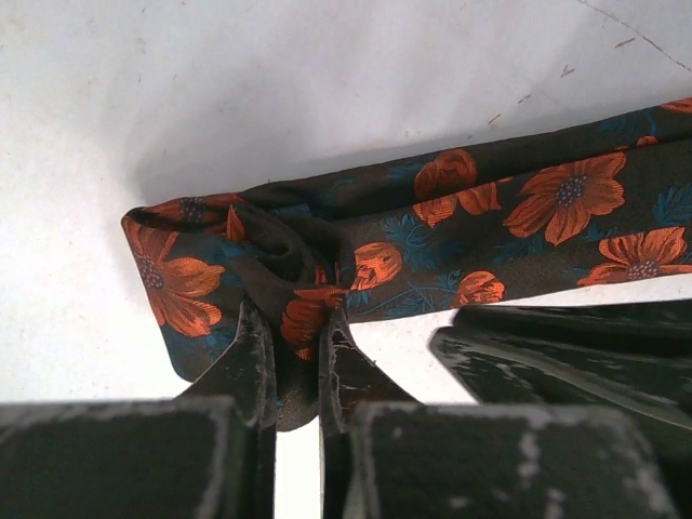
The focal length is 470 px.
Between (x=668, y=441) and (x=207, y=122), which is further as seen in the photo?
(x=207, y=122)

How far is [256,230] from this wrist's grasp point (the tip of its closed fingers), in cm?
3.1

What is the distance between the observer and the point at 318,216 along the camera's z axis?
164 millimetres

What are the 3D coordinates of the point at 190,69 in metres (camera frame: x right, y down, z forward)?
(-0.048, -0.058, 0.138)

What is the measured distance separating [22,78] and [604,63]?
185 mm

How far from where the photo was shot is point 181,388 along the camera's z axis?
20.4cm

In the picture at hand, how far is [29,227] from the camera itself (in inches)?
6.07

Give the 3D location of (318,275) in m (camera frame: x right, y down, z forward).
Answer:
(-0.009, 0.005, 0.152)

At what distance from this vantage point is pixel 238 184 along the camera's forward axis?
6.29 inches

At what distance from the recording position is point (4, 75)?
13.0 cm

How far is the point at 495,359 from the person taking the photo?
0.458 ft

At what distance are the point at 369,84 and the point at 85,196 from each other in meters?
0.102

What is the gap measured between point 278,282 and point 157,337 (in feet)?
0.275

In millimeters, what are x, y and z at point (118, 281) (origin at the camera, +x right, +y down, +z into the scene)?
(-87, 8, 171)

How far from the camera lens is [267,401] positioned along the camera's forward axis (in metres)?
0.076

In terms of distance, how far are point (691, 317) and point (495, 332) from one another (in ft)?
0.155

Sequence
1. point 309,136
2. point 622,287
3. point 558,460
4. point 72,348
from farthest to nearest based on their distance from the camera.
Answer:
point 622,287
point 72,348
point 309,136
point 558,460

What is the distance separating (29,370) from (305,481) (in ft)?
0.503

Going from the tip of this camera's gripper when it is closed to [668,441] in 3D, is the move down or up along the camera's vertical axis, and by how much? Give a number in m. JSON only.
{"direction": "down", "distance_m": 0.022}

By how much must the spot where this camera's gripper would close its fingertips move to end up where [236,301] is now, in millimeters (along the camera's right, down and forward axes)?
(-22, -5, 0)

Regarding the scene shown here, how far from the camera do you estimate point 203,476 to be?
0.031 meters

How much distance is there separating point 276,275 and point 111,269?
0.237 feet

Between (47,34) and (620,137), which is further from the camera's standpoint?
(620,137)

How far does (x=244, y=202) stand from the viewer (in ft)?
0.511

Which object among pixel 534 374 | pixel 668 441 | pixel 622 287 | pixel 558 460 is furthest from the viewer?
pixel 622 287

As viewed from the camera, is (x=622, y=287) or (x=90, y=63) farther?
(x=622, y=287)

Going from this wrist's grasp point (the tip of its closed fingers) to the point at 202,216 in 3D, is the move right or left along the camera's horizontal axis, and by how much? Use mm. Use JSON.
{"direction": "left", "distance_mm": 35}
